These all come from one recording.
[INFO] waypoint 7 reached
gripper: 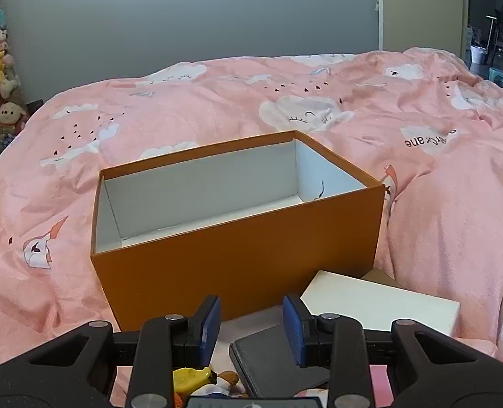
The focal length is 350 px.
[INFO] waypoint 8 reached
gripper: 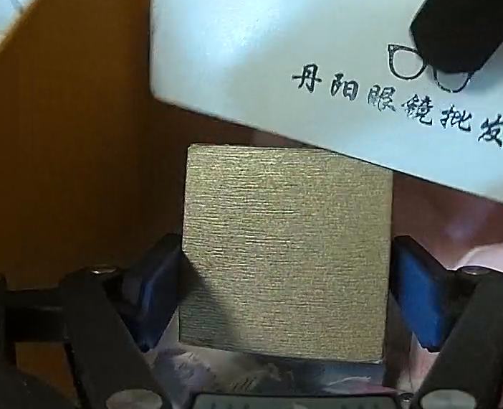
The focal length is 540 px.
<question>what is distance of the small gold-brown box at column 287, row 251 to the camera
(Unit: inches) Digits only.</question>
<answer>5.5</answer>
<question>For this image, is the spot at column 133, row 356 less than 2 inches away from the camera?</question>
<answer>No.</answer>
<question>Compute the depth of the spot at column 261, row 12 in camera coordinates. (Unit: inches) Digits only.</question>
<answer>5.1</answer>
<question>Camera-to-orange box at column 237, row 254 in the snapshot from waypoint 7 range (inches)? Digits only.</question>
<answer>12.7</answer>
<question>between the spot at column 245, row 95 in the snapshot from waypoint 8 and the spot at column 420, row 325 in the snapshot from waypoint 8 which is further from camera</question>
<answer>spot at column 245, row 95 in the snapshot from waypoint 8</answer>
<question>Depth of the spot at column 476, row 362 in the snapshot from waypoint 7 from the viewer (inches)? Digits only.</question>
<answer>2.5</answer>
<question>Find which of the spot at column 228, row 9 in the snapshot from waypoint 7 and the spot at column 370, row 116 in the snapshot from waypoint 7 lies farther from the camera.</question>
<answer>spot at column 228, row 9 in the snapshot from waypoint 7</answer>
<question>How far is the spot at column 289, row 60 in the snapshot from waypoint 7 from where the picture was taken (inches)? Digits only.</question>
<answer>47.3</answer>
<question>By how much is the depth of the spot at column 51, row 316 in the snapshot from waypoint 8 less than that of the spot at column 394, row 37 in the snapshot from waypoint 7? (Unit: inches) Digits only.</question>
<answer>75.2</answer>
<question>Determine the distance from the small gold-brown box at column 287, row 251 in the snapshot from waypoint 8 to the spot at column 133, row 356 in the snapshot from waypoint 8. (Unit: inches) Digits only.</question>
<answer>2.7</answer>
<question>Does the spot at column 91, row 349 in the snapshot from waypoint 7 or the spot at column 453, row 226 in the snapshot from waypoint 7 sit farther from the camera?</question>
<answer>spot at column 453, row 226 in the snapshot from waypoint 7</answer>
